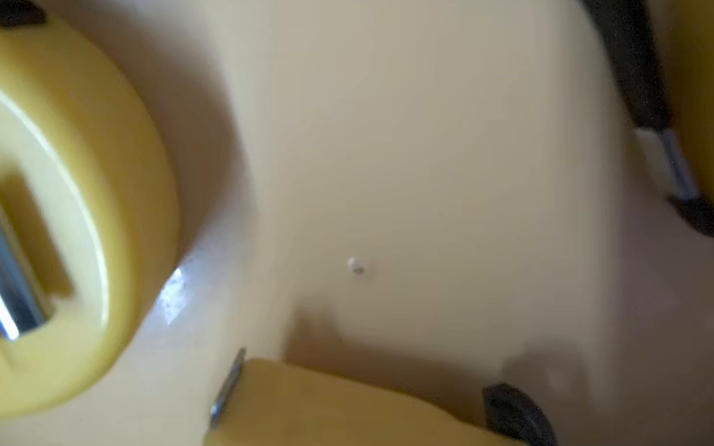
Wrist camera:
Input: Which sits further from the lens, the spot at 140,356 or the spot at 10,345?
Output: The spot at 140,356.
Input: Depth to the spot at 430,119, please.
Output: 77 millimeters.
Input: I need the actual distance from the spot at 267,57 to the spot at 430,119, not the on-screen one.
Output: 27 millimeters.
Input: Could you estimate how far the spot at 267,57 is from the camera?
Output: 73 millimeters.
Input: Please estimate how far the spot at 460,191 lies from the spot at 202,55.
Output: 46 millimeters.
Input: Any idea how far the spot at 10,345 is from the spot at 567,265?
Output: 89 millimeters.
